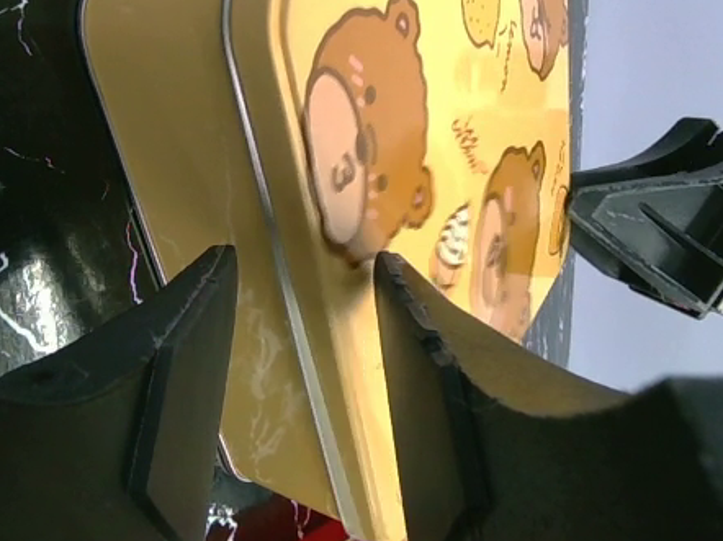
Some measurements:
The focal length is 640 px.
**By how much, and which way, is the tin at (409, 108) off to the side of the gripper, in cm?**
2.5 centimeters to the right

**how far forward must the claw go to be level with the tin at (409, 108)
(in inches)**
1.3 inches

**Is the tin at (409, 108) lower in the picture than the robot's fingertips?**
no

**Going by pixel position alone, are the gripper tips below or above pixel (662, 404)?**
above

